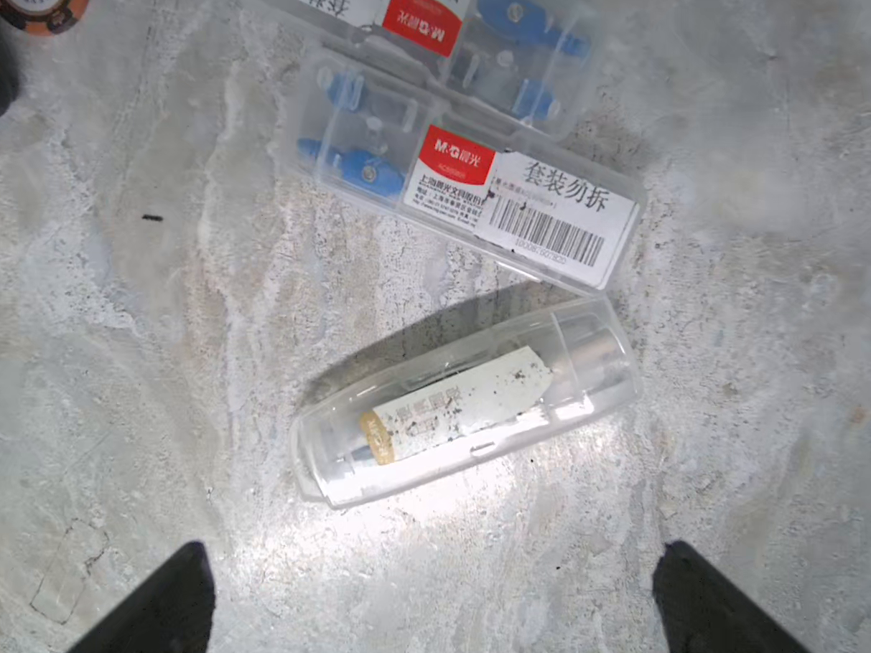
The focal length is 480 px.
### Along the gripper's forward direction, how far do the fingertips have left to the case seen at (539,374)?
0.082 metres

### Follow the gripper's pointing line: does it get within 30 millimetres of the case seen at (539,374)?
No

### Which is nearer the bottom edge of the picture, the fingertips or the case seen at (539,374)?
The fingertips

